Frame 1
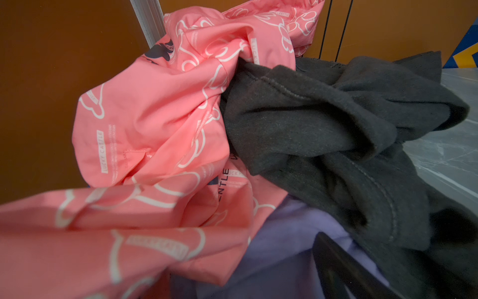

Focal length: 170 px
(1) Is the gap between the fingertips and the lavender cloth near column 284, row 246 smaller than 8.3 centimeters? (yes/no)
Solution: yes
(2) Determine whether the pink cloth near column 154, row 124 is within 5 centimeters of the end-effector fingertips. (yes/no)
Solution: no
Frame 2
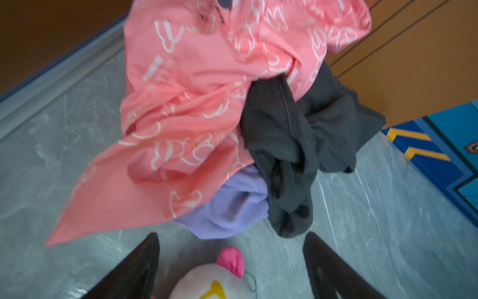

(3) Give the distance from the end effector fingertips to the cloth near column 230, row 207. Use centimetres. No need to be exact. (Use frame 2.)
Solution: 13
